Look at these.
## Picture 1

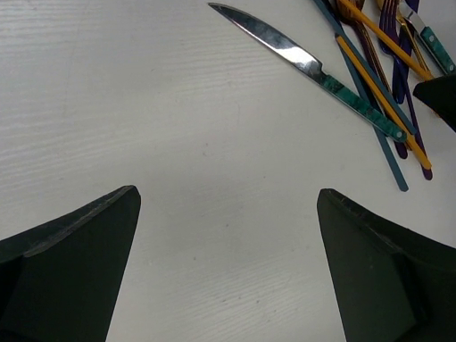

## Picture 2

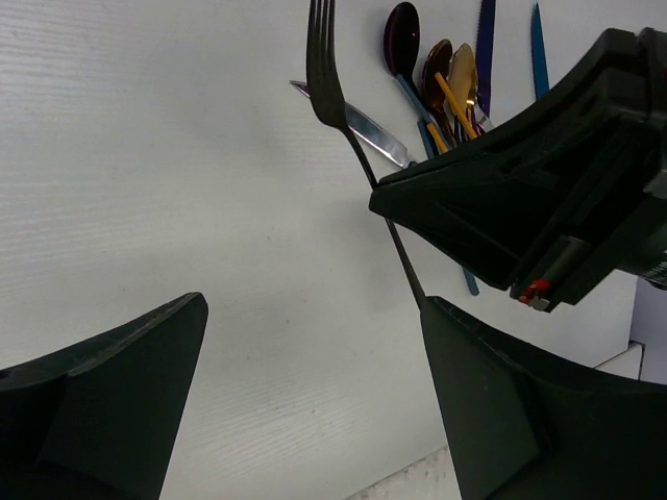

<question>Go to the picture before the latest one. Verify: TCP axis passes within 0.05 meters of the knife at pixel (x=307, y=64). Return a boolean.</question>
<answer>False</answer>
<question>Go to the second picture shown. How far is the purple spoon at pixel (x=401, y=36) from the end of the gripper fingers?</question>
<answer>0.238 meters</answer>
